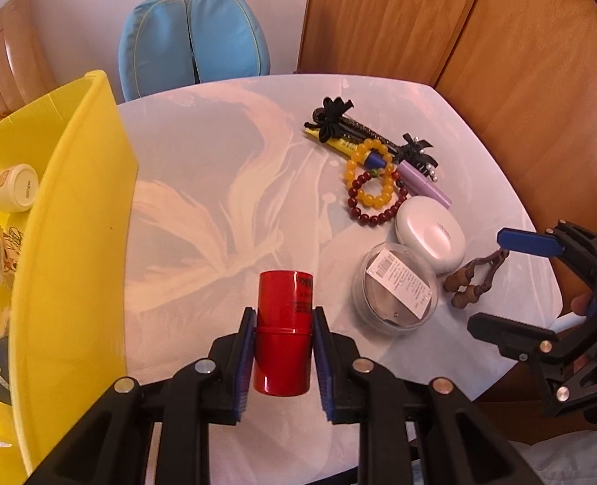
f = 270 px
**Question:** The spot at [109, 105] is how far from the camera? Give it in cm. Return JSON.
**Answer:** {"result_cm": 16.8}

**Question:** whether the spot at [412, 60] is farther from the viewer than the spot at [473, 230]
Return JSON.
**Answer:** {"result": true}

**Question:** What is the direct line distance between the spot at [473, 230] and the spot at [171, 185]? Give it in cm. Return JSON.
**Answer:** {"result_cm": 34.9}

**Question:** Depth reading at the spot at [376, 379]? Give it in cm. Return JSON.
**Answer:** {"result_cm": 7.0}

**Question:** How far is the spot at [307, 364] from me, looking through this camera? Give it in cm. Return JSON.
**Answer:** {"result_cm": 10.7}

**Question:** depth of the spot at [413, 121]
Give it in cm. Return JSON.
**Answer:** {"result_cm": 35.9}

**Question:** Compute the depth of the spot at [171, 185] in camera coordinates. Give it in cm. Return JSON.
**Answer:** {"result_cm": 24.6}

